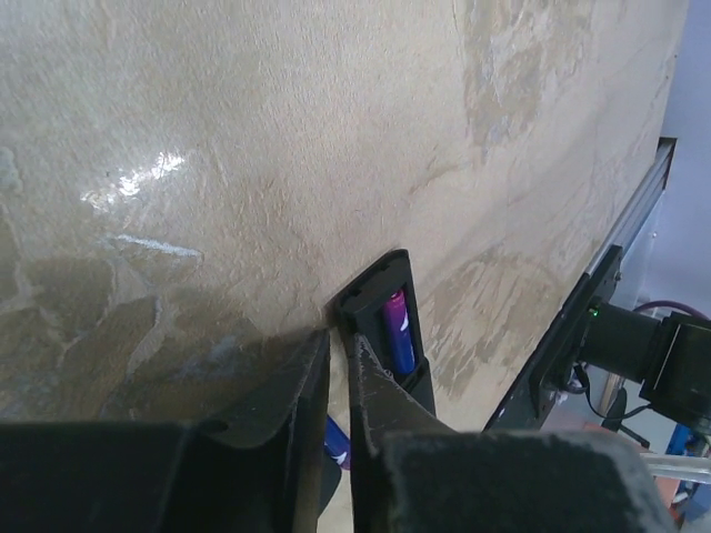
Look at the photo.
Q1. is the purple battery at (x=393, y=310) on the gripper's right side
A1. Yep.

